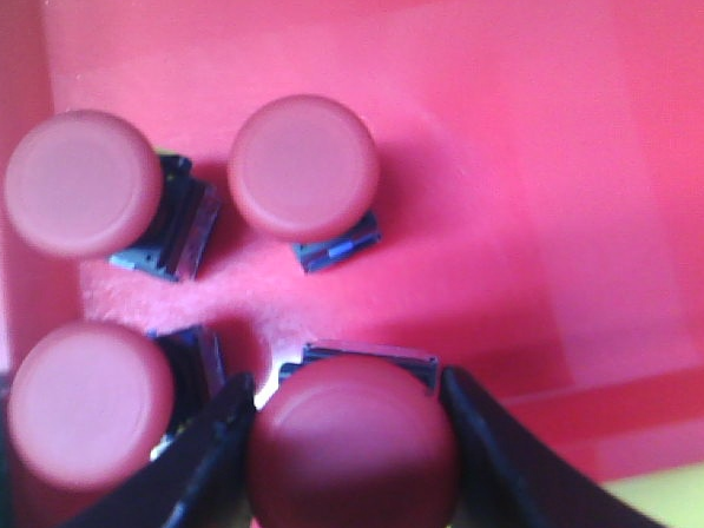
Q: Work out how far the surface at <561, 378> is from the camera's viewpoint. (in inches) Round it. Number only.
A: 8
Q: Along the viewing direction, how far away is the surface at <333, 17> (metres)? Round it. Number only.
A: 0.23
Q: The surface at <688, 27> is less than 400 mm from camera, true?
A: yes
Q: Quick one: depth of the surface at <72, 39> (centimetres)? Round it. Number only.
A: 23
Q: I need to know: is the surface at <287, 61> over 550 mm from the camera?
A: no
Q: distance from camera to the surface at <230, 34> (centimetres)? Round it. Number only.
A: 23
